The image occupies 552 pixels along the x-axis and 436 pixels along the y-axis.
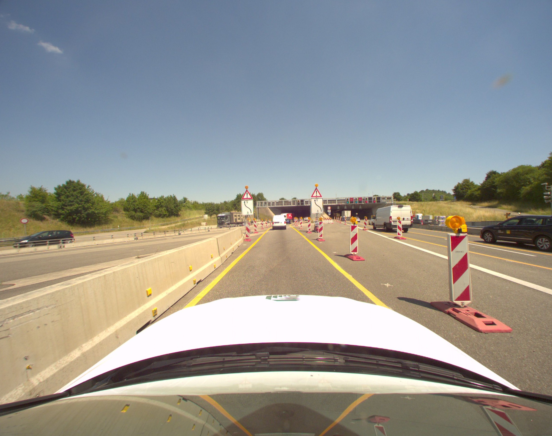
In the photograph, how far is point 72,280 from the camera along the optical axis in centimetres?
539

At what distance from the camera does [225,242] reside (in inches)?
317

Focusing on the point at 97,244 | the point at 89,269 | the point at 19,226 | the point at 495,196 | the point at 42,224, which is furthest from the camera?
the point at 495,196

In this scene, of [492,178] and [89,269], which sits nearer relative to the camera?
[89,269]

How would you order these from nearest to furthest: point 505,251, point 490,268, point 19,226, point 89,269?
point 490,268
point 89,269
point 505,251
point 19,226

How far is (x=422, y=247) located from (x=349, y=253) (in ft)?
14.2

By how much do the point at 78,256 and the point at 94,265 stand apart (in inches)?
196

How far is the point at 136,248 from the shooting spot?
13.0m

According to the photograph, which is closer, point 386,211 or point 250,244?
point 250,244

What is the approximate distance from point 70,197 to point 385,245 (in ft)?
186

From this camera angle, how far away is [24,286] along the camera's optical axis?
16.3 feet

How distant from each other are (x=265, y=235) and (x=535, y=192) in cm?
6141

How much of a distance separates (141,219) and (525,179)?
99170 millimetres

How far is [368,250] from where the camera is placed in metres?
9.55

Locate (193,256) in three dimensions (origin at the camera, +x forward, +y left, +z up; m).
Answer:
(4.88, 2.04, -0.93)

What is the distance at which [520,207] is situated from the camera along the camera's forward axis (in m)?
46.5

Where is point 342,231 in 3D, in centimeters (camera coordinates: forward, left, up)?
(2229, -673, -152)

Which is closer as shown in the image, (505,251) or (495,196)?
(505,251)

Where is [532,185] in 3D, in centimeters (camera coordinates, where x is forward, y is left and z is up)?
(4561, -5570, 682)

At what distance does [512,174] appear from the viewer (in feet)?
169

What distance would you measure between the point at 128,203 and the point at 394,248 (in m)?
66.4

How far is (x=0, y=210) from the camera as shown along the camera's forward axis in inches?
1330

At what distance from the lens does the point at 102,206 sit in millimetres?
49416
